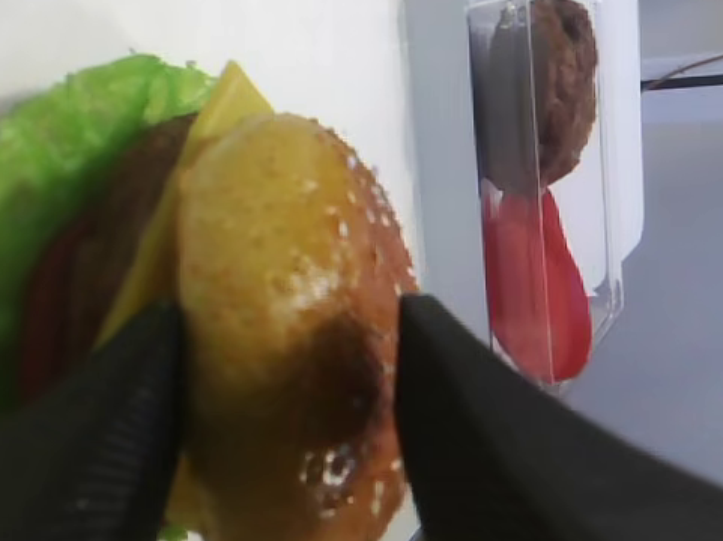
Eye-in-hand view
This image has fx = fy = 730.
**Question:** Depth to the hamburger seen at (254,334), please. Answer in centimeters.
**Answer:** approximately 10.3 centimetres

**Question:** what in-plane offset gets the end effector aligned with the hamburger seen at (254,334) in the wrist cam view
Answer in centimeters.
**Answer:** 0.5 centimetres left and 1.6 centimetres up

